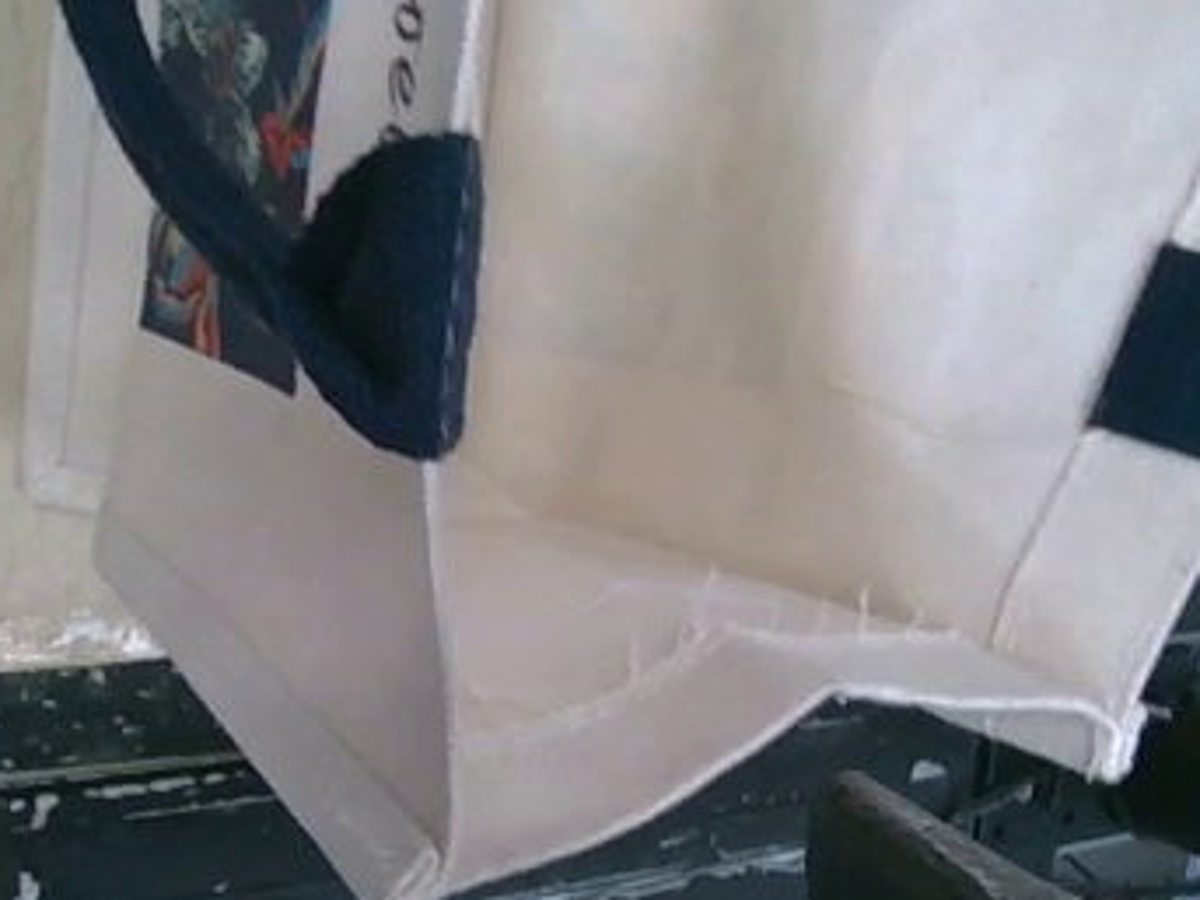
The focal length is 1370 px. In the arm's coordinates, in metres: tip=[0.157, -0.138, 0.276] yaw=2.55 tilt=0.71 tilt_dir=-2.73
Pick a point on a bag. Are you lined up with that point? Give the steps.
Bag: at (757, 201)
Where the gripper would land if it went straight down: (41, 448)
Offset right in the picture ≈ 0.154 m
Offset up in the picture ≈ 0.067 m
Picture right, in the arm's axes = (cos(yaw), sin(yaw)) = (cos(2.55), sin(2.55)) = (-0.830, 0.558)
Picture up, in the arm's axes = (-sin(yaw), cos(yaw)) = (-0.558, -0.830)
Move = offset right × picture right + offset up × picture up = 0.154 × (-0.830, 0.558) + 0.067 × (-0.558, -0.830) = (-0.165, 0.030) m
Goal = tip + move = (0.157, -0.138) + (-0.165, 0.030) = (-0.008, -0.108) m
Length of the move = √((-0.165)² + 0.030²) = 0.168 m
Lined up (within 0.02 m)? 0.168 ≥ 0.02, so no
